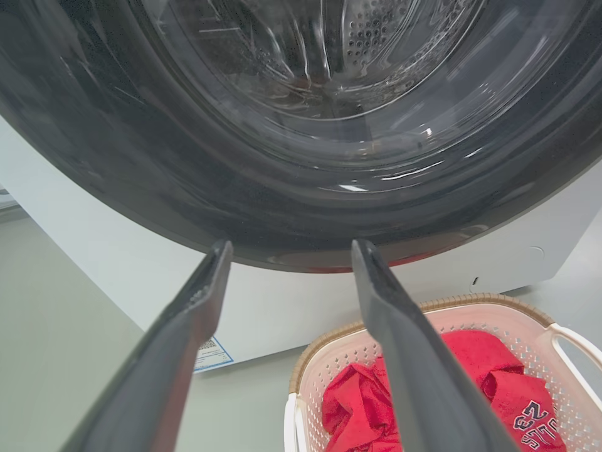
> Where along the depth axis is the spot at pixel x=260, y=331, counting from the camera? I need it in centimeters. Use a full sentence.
The distance from the camera to the spot at pixel x=260, y=331 is 41.5 cm.
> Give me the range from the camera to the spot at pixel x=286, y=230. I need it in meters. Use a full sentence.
In this image, the depth of the spot at pixel x=286, y=230 is roughly 0.257 m.
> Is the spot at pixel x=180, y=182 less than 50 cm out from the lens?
yep
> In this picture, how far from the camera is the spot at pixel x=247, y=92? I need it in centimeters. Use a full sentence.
The distance from the camera to the spot at pixel x=247, y=92 is 22.6 cm.
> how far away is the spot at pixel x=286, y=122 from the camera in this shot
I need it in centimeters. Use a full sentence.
Relative to the camera, the spot at pixel x=286, y=122 sits at a depth of 24.4 cm.
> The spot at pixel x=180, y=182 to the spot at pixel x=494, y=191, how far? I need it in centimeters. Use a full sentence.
distance from the spot at pixel x=180, y=182 to the spot at pixel x=494, y=191 is roughly 26.6 cm
